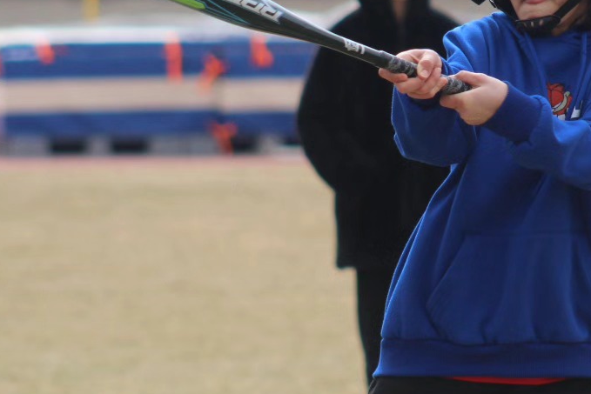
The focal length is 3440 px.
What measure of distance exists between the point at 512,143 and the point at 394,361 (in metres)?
0.67

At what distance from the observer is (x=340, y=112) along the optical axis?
38.9 ft

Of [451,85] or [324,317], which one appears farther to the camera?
[324,317]

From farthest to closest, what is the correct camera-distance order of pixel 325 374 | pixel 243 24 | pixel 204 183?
1. pixel 204 183
2. pixel 325 374
3. pixel 243 24

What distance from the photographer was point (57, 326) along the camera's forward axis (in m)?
19.0

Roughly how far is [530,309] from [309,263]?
16.8 metres

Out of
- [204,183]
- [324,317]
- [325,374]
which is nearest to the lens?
[325,374]

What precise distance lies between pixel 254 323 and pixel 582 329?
41.3 feet

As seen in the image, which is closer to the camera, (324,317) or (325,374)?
(325,374)

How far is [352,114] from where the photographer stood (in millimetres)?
11810

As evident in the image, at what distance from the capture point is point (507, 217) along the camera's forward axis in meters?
6.80

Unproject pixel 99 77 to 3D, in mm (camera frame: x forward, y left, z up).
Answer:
(37518, 2130, 1298)

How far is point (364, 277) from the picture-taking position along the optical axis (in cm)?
1132

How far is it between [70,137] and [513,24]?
101 feet

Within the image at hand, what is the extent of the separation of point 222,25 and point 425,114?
1343 inches

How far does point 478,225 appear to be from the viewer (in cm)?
680

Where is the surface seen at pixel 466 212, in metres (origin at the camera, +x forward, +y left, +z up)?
(6.82, -0.34, -0.03)

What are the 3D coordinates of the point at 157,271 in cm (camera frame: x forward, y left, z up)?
(2272, 91, -49)

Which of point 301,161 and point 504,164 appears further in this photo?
point 301,161

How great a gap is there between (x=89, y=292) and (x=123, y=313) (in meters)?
1.37

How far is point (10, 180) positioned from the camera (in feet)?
105

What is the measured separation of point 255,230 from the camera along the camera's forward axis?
26296 millimetres

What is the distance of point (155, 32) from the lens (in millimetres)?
39181
